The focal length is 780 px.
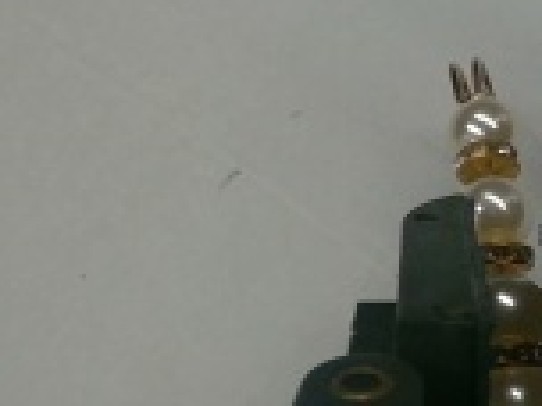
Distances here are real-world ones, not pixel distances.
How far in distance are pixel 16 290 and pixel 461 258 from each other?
113 millimetres

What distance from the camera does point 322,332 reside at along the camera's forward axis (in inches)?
5.74

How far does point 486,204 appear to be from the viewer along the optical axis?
0.111 metres

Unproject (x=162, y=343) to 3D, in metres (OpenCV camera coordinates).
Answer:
(-0.020, 0.027, 0.157)

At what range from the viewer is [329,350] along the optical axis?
144mm

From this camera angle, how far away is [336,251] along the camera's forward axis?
15.1 cm

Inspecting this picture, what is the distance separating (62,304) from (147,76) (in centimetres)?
5.3

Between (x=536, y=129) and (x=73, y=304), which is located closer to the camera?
(x=536, y=129)

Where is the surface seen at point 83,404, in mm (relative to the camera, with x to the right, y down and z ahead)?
(-34, 38, 158)

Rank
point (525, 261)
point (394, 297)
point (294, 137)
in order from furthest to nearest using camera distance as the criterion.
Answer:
point (294, 137), point (394, 297), point (525, 261)

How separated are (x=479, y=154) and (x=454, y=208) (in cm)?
2.2

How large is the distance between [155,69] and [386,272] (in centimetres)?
7.4

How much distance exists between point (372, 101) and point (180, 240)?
4.8cm

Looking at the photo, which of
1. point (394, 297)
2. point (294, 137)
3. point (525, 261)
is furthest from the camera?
point (294, 137)

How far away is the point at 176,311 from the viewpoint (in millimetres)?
158

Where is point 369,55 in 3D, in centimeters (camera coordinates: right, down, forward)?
(2.1, -3.2, 16.5)

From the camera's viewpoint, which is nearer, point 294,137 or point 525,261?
point 525,261

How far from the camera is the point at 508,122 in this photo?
5.02 inches

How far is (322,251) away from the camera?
0.152 metres

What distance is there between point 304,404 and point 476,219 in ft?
0.148

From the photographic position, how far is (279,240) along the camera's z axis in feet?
0.513

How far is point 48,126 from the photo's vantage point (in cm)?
18.7
